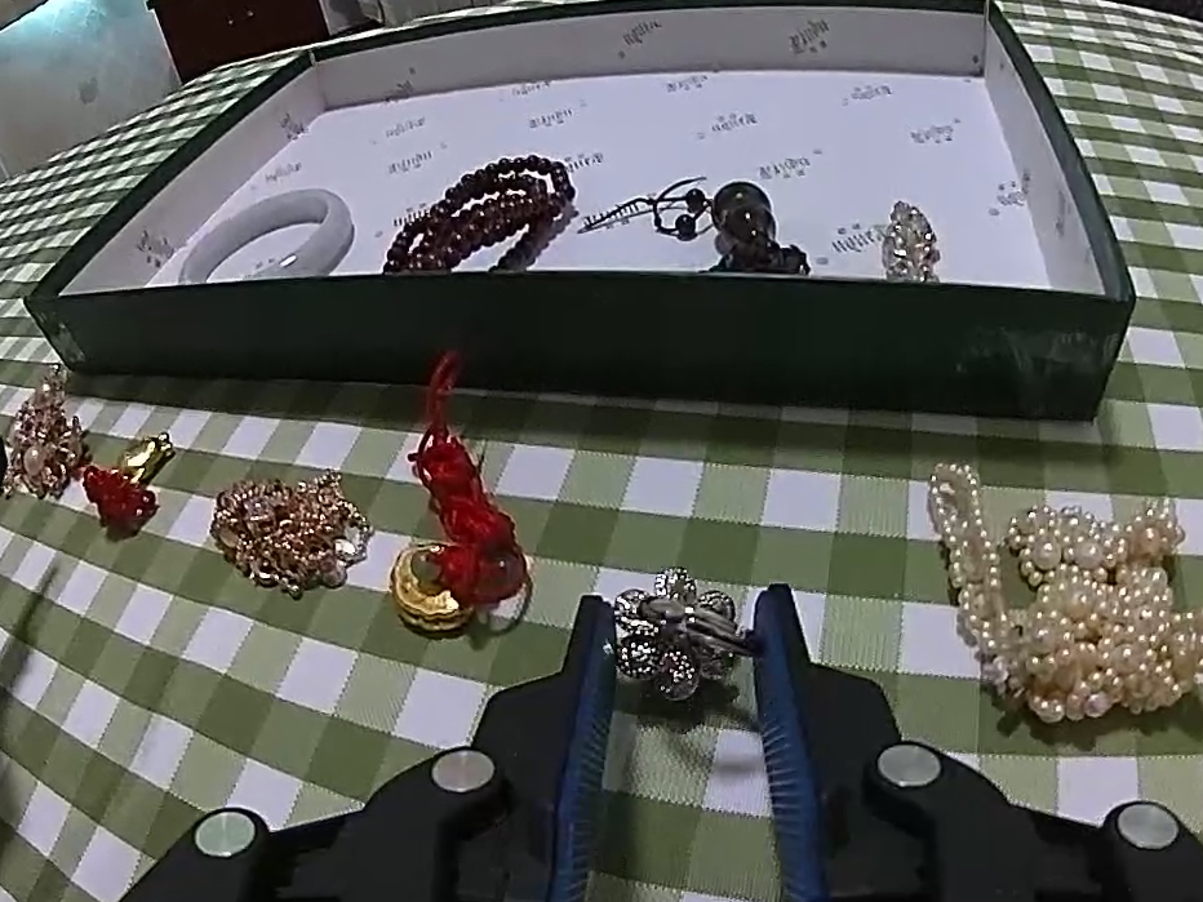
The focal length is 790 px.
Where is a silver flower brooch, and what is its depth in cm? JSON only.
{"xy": [677, 636], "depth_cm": 12.2}
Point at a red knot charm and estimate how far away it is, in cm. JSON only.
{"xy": [457, 533], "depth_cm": 15.0}
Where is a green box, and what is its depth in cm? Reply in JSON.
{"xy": [573, 327], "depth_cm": 16.9}
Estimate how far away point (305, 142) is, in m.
0.334
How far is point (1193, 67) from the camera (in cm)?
29.8
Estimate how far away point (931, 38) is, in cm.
29.1
